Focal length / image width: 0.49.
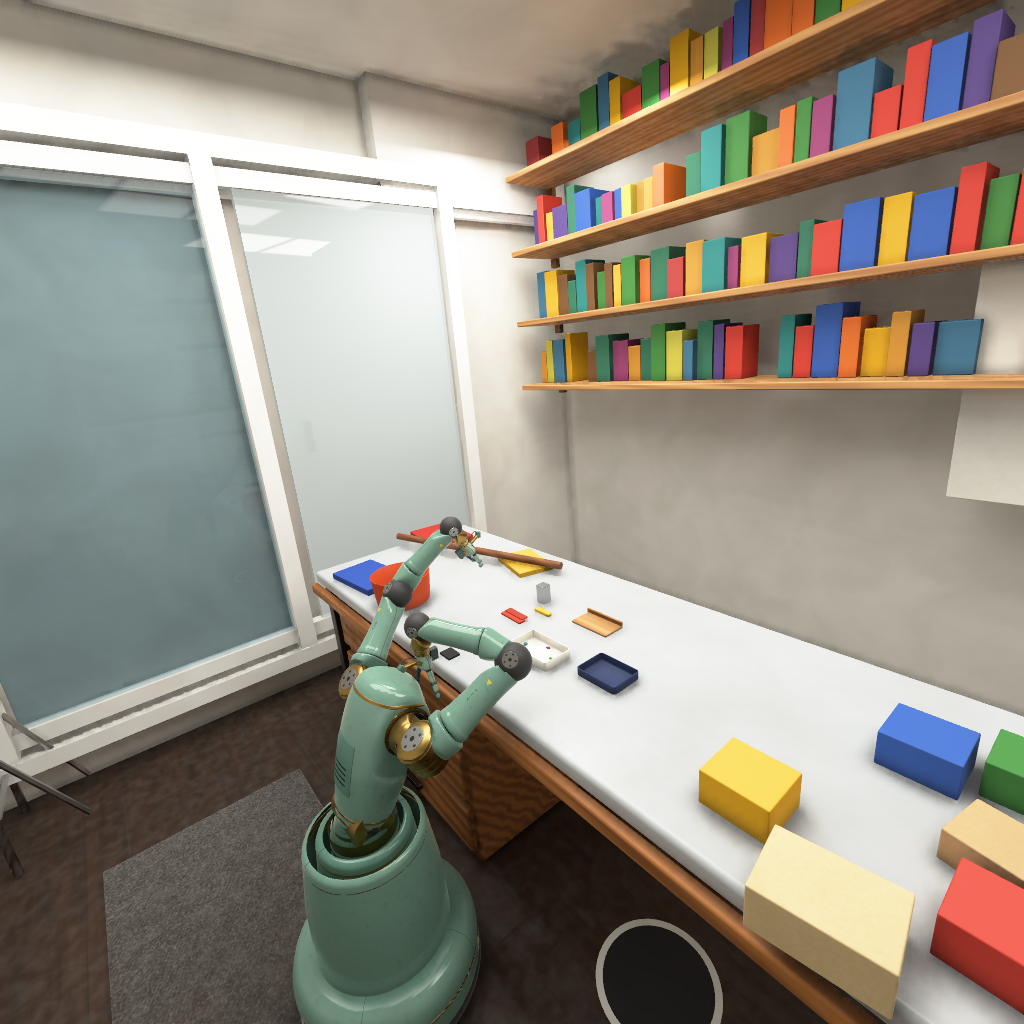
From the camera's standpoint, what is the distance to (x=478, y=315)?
122.76 inches

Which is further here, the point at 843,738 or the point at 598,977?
the point at 598,977

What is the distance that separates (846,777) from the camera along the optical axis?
1.005 metres

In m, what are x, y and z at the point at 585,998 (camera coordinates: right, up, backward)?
(0.187, -1.240, -1.346)

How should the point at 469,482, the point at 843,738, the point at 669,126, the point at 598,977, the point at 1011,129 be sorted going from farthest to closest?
the point at 469,482
the point at 669,126
the point at 1011,129
the point at 598,977
the point at 843,738

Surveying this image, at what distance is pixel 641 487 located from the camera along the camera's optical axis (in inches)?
132.16

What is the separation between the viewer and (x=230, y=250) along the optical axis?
85.42 inches

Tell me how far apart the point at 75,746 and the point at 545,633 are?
2.009 m

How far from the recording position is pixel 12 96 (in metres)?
1.805

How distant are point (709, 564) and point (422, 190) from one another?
8.390 ft

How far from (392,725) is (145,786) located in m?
1.721

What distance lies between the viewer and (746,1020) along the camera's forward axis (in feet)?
4.180

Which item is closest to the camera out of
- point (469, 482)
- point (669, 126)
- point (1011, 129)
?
point (1011, 129)

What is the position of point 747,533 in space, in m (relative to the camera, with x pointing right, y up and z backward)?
(1.280, -0.117, -2.870)

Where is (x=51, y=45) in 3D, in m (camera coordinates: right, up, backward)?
(-1.606, 1.627, -1.841)

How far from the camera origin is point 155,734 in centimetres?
242.3

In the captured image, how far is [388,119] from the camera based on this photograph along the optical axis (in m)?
2.504

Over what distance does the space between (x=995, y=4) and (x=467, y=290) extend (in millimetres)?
2291

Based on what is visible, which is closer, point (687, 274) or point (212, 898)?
point (212, 898)

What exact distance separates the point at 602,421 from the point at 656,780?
2.698 metres

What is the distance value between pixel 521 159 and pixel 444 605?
261.7 cm

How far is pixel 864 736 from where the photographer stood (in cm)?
109.9

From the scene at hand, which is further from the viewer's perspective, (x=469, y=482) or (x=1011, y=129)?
(x=469, y=482)
